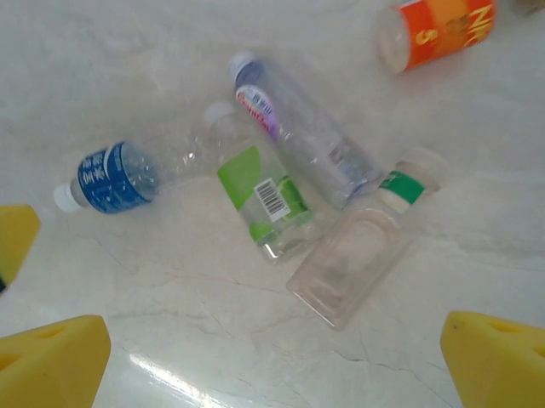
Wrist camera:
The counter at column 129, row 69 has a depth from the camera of 394 mm.
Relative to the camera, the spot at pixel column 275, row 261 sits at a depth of 322 mm.
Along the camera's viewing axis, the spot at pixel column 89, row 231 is 363 mm out.
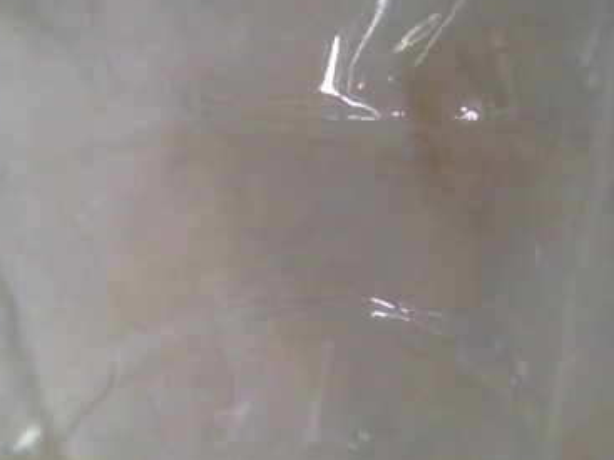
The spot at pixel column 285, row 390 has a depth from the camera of 183 mm.
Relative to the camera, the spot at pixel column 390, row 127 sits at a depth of 186 mm.
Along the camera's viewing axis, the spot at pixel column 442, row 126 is 189 mm out.
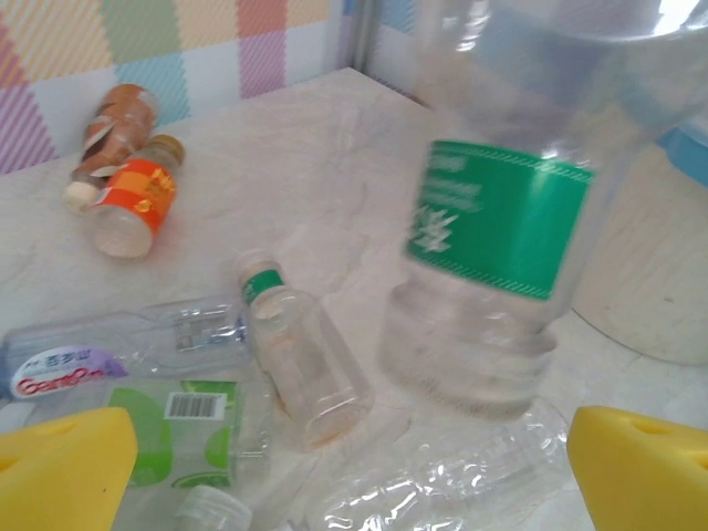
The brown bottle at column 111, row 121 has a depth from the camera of 446 mm.
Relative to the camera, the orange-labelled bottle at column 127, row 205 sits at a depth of 361 mm.
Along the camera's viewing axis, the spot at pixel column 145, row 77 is 520 mm out.
